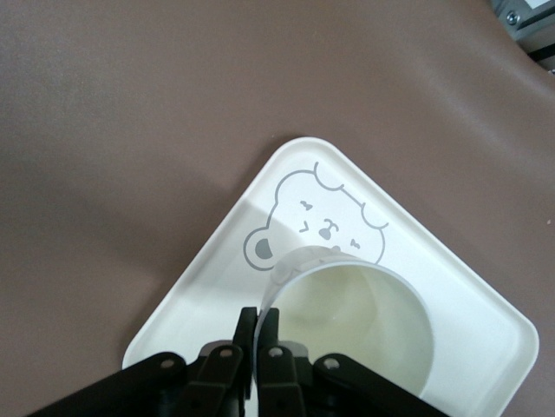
What's the depth to the spot at pixel 383,99?
Around 25.8 centimeters
What's the depth to the spot at pixel 285,238?
Around 24.5 centimeters
What's the depth to the spot at pixel 461,103?
Around 27.3 centimeters
What's the depth to the spot at pixel 248,175?
Around 23.9 centimeters
What's the depth to the spot at pixel 410,161?
Around 26.7 centimeters
What's the depth to the spot at pixel 533,183?
Around 29.5 centimeters
